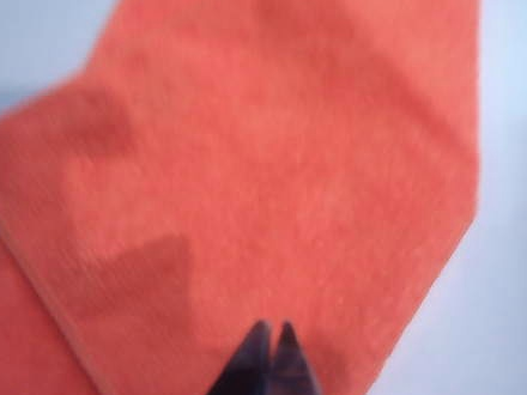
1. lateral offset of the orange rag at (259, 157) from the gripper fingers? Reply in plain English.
Something like 1.6 cm to the left.
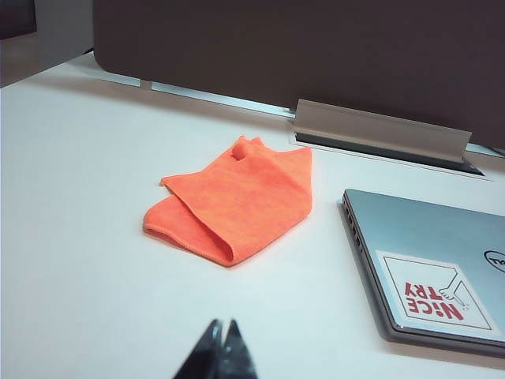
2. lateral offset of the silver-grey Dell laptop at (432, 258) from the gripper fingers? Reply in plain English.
Something like 18.8 cm to the right.
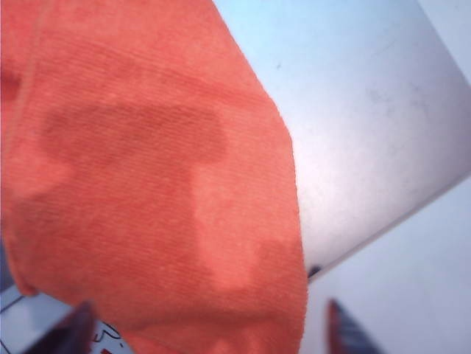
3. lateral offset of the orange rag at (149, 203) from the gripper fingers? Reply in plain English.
Something like 3.4 cm to the left.
